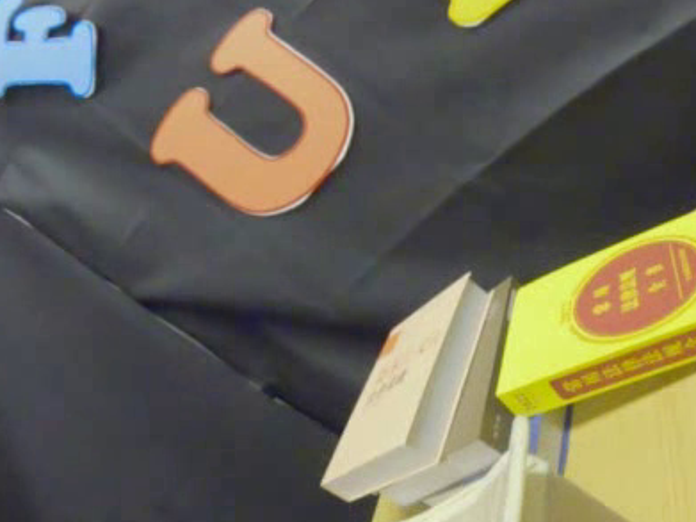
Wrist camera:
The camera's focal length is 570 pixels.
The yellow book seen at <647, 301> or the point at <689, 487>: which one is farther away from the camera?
The yellow book seen at <647, 301>
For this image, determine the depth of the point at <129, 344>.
102.0 centimeters
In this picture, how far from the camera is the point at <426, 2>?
67.8 centimeters
